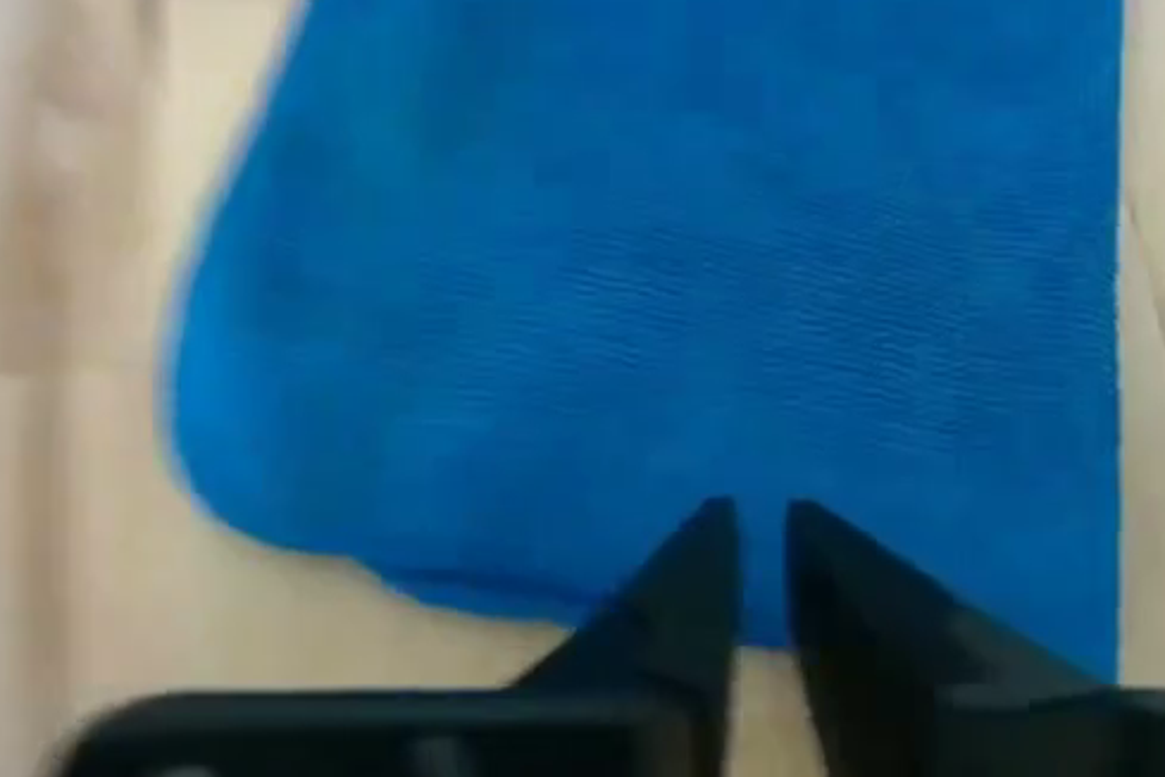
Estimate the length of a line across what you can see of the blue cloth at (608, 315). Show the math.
Physical size ≈ 15.8 cm
Edges: (187, 314), (1114, 318)
Size in pixels = √((1114 − 187)² + (318 − 314)²) = 927 px
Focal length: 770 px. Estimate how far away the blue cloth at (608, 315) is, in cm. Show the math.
Distance from the camera = focal length × physical size / size in pixels = 770 × 15.8 / 927 = 13.1 cm
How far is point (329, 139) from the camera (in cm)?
12.5
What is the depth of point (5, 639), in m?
0.103
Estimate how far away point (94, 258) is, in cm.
11.6
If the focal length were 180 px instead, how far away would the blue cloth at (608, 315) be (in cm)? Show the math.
Distance from the camera = focal length × physical size / size in pixels = 180 × 15.8 / 927 = 3.1 cm
